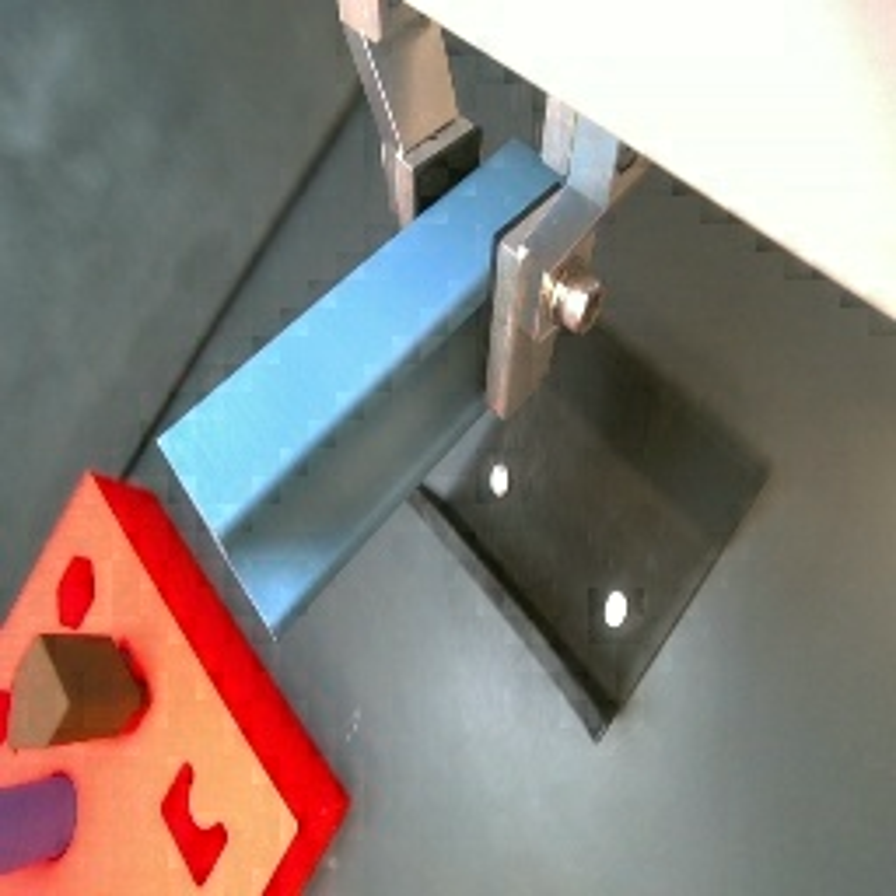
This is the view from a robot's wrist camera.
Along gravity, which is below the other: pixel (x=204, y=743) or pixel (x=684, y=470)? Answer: Pixel (x=684, y=470)
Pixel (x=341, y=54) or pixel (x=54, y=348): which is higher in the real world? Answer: Pixel (x=54, y=348)
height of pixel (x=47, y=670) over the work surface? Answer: 3.9 inches
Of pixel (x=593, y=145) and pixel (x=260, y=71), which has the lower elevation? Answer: Pixel (x=260, y=71)
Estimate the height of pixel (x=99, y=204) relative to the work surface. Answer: 3.0 inches
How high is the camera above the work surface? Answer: 11.3 inches
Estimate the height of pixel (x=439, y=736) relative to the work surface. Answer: 0.0 inches
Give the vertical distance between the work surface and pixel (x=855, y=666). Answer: 0.0 inches
